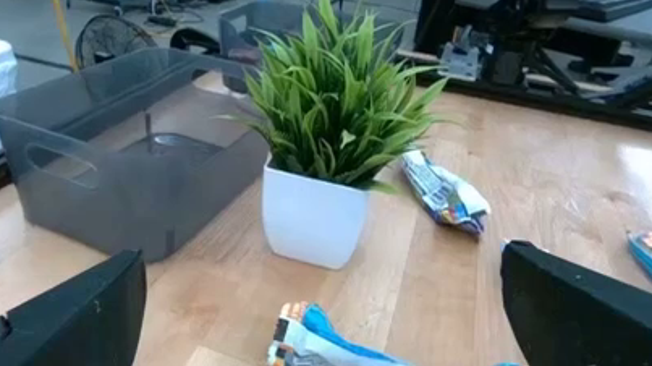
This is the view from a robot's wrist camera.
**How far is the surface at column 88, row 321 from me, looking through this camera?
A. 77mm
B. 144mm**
A.

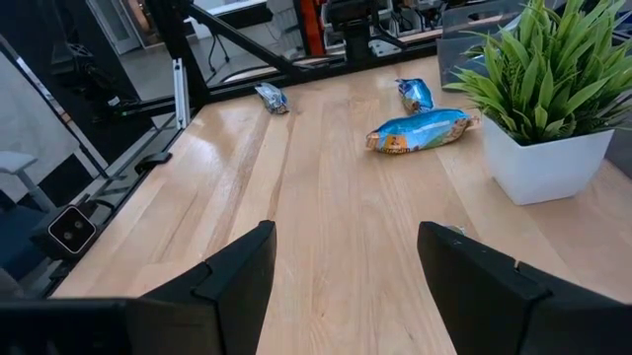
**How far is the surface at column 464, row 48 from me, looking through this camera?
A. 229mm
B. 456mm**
B.

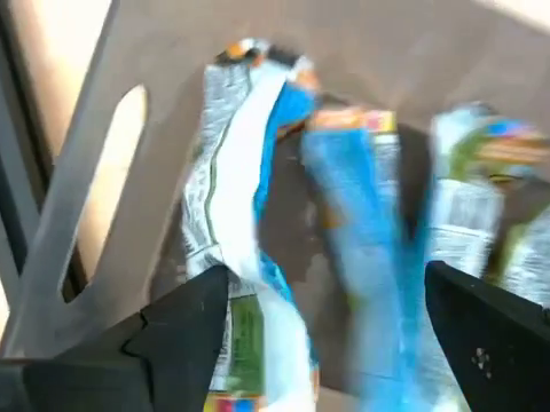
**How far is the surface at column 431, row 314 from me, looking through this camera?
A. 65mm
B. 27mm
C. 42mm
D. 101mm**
D.

